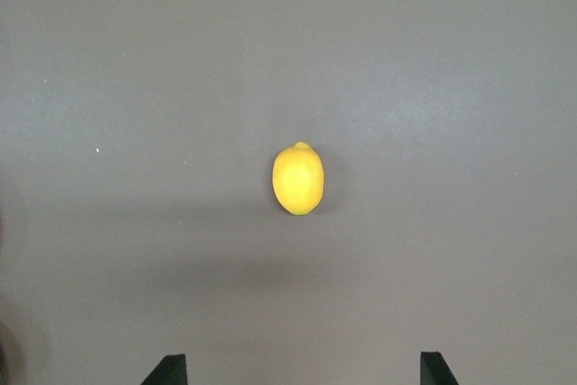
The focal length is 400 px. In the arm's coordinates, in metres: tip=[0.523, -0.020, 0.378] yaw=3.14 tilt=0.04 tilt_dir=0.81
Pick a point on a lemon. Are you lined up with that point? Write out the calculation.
Lemon: at (299, 177)
Going straight down, the gripper lands at: (327, 217)
Offset right in the picture ≈ -0.032 m
Offset up in the picture ≈ 0.059 m
Picture right, in the arm's axes = (cos(yaw), sin(yaw)) = (cos(3.14), sin(3.14)) = (-1.000, 0.002)
Picture up, in the arm's axes = (-sin(yaw), cos(yaw)) = (-0.002, -1.000)
Move = offset right × picture right + offset up × picture up = -0.032 × (-1.000, 0.002) + 0.059 × (-0.002, -1.000) = (0.032, -0.059) m
New position = tip + move = (0.523, -0.020) + (0.032, -0.059) = (0.555, -0.079) m
Distance to move = √(0.032² + (-0.059)²) = 0.067 m
Lined up (within 0.02 m)? 0.067 ≥ 0.02, so no
